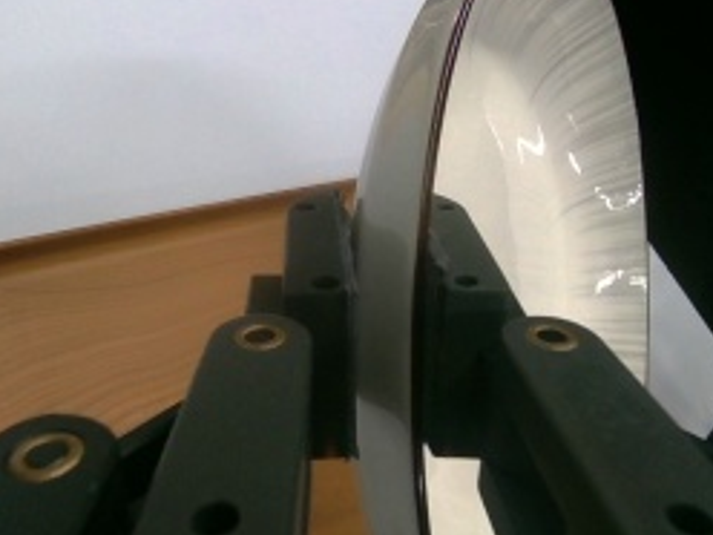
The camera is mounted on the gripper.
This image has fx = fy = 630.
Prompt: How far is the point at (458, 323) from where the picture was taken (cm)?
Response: The depth is 8.4cm.

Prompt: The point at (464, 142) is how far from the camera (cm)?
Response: 17.0cm or so.

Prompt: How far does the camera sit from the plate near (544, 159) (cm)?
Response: It's 19.7cm away.

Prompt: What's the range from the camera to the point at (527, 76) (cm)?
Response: Somewhere near 18.0cm.

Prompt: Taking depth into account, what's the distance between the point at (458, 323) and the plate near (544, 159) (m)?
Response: About 0.128m, straight-line.

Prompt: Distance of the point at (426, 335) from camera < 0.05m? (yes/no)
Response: No

